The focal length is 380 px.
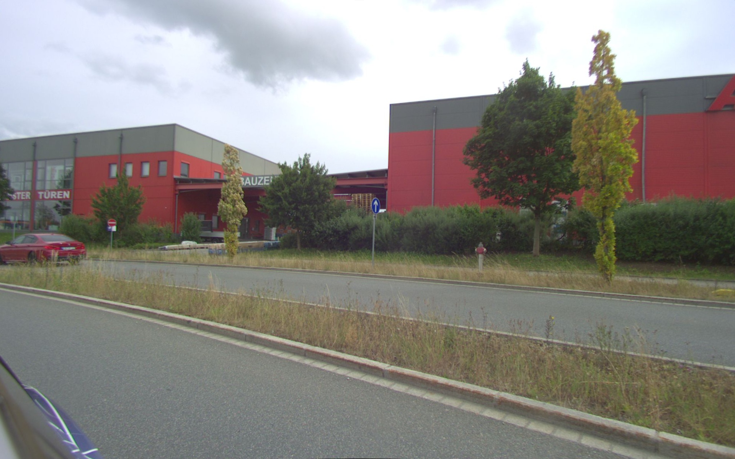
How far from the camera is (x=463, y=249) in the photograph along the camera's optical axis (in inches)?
800

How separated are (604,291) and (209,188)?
34.8m

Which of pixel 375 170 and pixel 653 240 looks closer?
pixel 653 240

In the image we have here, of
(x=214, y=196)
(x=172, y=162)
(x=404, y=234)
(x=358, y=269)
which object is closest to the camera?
(x=358, y=269)

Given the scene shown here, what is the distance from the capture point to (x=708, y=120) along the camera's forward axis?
24.2 metres

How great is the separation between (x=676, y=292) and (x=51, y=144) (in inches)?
2199

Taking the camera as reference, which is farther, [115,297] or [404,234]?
[404,234]

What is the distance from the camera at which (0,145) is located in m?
46.3

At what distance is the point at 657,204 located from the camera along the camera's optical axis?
49.5ft

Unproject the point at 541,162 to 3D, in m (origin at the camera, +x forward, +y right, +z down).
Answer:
(15.66, 7.35, -2.62)

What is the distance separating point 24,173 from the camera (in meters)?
44.8

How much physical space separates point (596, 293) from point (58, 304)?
11.6 metres

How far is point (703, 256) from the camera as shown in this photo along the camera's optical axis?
15411 millimetres

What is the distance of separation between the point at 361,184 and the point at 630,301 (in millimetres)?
24914

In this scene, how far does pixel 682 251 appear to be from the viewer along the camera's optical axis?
1442cm

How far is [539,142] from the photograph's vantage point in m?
16.2

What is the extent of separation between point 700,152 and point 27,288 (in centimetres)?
3387

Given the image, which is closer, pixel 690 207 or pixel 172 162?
pixel 690 207

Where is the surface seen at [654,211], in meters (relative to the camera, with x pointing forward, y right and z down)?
(14.98, 11.46, -0.63)

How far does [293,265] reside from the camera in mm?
14901

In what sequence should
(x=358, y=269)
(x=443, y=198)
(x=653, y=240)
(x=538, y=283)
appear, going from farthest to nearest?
(x=443, y=198)
(x=653, y=240)
(x=358, y=269)
(x=538, y=283)

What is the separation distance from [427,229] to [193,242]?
2356 cm

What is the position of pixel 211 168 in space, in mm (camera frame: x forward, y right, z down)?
(42825, -16901, -6508)
